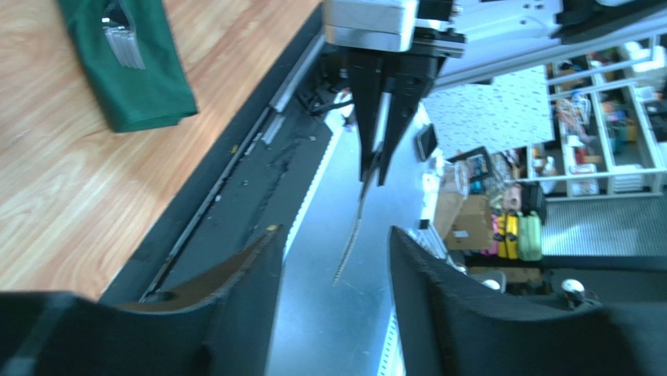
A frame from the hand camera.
**Question:** Distance of the silver fork from the gripper fingertips, in m? Just the number.
**Answer:** 0.293

**Question:** Quick sanity check: is the cloth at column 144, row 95 closer than 0.6 m to the end effector tips?
**Answer:** Yep.

